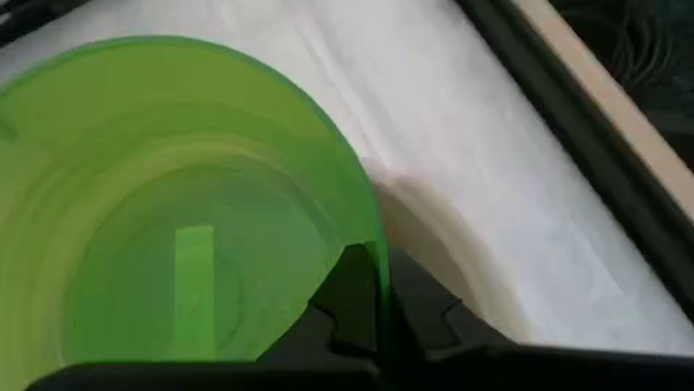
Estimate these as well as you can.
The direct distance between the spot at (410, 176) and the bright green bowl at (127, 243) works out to 18.1 cm.
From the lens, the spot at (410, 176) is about 28.8 cm away.
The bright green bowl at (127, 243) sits 14.6 cm from the camera.
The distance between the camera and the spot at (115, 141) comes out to 13.7 cm.
